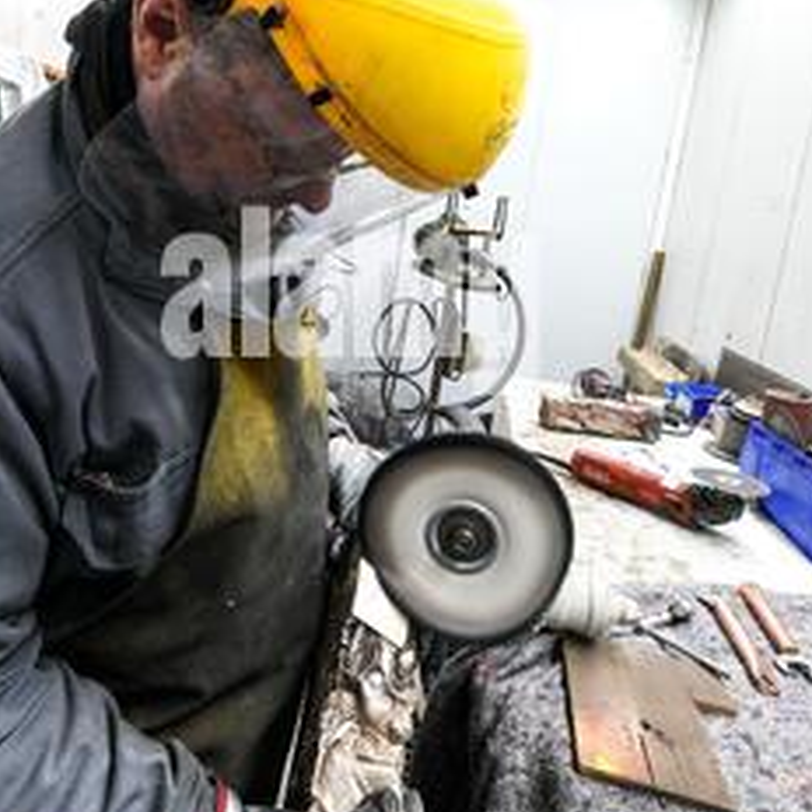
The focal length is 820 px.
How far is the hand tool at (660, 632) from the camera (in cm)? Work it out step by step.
Edge pixels: (613, 627), (729, 675)
Real size across the line of sight ≈ 18.6 cm
Size in pixels = √((729 − 613)² + (675 − 627)²) = 126 px
Distance = focal length × real size / size in pixels = 820 × 18.6 / 126 = 121.0 cm
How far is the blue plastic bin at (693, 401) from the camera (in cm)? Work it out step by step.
Edge pixels: (665, 397), (720, 397)
Real size across the line of sight ≈ 19.6 cm
Size in pixels = 720 − 665 = 55 px
Distance = focal length × real size / size in pixels = 820 × 19.6 / 55 = 292.2 cm
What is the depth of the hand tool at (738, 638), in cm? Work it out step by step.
Edge pixels: (709, 592), (774, 695)
Real size across the line of sight ≈ 17.9 cm
Size in pixels = √((774 − 709)² + (695 − 592)²) = 122 px
Distance = focal length × real size / size in pixels = 820 × 17.9 / 122 = 120.3 cm
